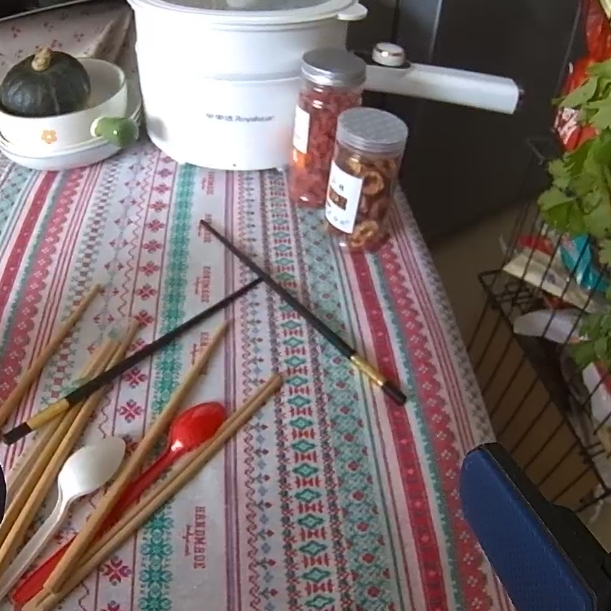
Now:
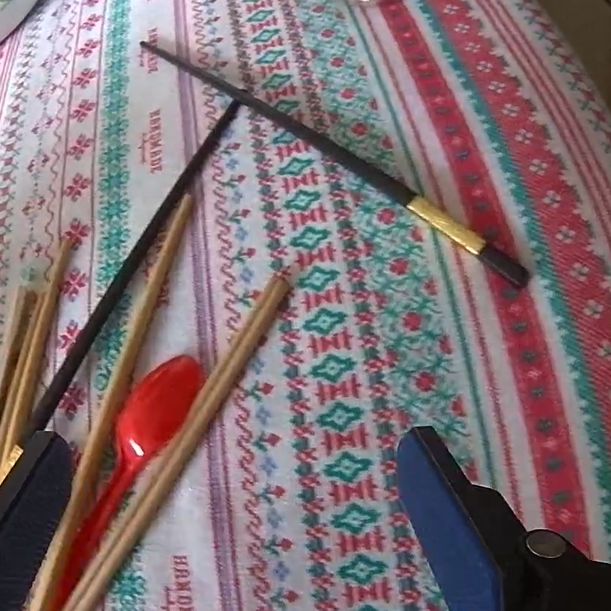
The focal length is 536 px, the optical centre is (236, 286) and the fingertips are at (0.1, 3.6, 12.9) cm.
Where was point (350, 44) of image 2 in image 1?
[331, 269]
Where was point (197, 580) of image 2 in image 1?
[210, 521]
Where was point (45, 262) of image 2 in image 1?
[117, 329]
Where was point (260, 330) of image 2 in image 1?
[263, 399]
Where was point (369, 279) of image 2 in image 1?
[324, 387]
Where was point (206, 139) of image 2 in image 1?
[240, 294]
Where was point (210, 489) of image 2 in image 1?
[225, 472]
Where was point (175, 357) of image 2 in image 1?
[210, 401]
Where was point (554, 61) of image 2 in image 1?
[438, 307]
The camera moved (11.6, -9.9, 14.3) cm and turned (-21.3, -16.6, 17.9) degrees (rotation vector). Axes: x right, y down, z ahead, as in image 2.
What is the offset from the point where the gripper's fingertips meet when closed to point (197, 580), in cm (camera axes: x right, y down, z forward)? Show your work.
Match in image 1: (210, 521)
Lens distortion: noticeable, but triangulation still works here
Corrected for the turn = (210, 521) rotated by (21.3, 16.6, -17.9) degrees = (404, 288)
Disparity in y = 288 - 580 = -292 px
Pixels from centre = 288 - 286 = 2 px
Depth = (focal length * move down - pixels from centre * move ahead) / disparity = (536 * (-9.9) - 2 * 14.3) / (-292) = (-5306.4 - 28.6) / (-292) = -5335 / (-292) = 18.3 cm
Right of the camera ~ -1.5 cm
Down from the camera ~ 11.3 cm
From the fingertips = (right, down, depth) - fingertips = (-1.5, 11.3, 18.3) - (0.1, 3.6, 12.9) = (-1.6, 7.7, 5.4) cm
Between the fingers? no
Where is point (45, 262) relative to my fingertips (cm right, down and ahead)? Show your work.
Match in image 1: (117, 329)
Lens distortion: small
Corrected for the turn = (117, 329) rotated by (21.3, 16.6, -17.9) degrees = (260, 139)
Disparity in x = 260 - 45 = 215 px
Pixels from centre = 260 - 236 = 24 px
Depth = (focal length * move right - pixels from centre * move ahead) / disparity = (536 * 11.6 - 24 * 14.3) / 215 = (6217.6 - 343.2) / 215 = 5874.4 / 215 = 27.3 cm
Right of the camera ~ -10.2 cm
Down from the camera ~ -1.3 cm
From the fingertips = (right, down, depth) - fingertips = (-10.2, -1.3, 27.3) - (0.1, 3.6, 12.9) = (-10.3, -4.9, 14.4) cm
Between the fingers? no
